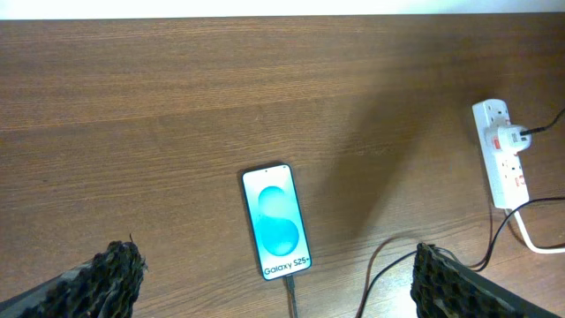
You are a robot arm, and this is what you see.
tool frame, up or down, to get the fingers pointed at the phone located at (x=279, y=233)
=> down
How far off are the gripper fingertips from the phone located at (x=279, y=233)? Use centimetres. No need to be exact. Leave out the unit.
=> 33
